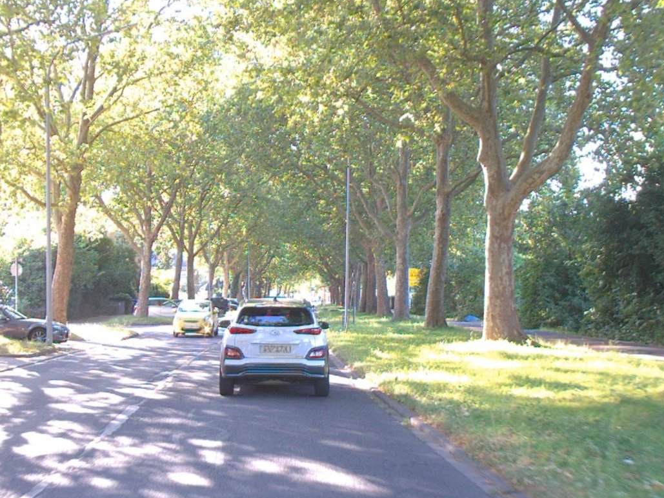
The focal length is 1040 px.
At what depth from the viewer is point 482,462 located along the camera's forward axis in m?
9.82

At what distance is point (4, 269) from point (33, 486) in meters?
56.6

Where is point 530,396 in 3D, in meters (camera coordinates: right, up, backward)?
(2.68, -1.91, -14.25)

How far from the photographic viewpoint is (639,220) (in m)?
34.8

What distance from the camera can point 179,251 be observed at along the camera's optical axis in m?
78.3

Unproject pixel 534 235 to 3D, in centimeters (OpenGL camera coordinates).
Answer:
(919, 58, -4801)

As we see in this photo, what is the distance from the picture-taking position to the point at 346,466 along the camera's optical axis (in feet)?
31.8

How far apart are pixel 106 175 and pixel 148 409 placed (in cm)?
3367

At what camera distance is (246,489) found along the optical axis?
27.4 feet

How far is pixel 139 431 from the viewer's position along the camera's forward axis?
1200cm

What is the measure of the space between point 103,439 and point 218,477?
9.37ft

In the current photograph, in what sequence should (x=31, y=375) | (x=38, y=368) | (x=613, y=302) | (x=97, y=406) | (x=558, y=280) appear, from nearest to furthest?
1. (x=97, y=406)
2. (x=31, y=375)
3. (x=38, y=368)
4. (x=613, y=302)
5. (x=558, y=280)

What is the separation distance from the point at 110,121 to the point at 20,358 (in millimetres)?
18609

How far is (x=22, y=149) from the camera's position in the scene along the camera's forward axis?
3892cm

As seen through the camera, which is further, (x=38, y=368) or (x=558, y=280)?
(x=558, y=280)

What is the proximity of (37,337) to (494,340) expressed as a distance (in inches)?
558

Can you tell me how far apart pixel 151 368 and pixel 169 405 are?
8437mm

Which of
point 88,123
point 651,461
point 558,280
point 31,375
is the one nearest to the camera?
point 651,461

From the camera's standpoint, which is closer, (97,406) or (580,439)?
(580,439)

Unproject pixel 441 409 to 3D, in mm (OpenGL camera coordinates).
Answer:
(1413, -1973, -13485)

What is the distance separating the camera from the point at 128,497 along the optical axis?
792cm

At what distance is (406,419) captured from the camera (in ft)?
43.8

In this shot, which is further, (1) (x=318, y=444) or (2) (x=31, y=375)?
(2) (x=31, y=375)
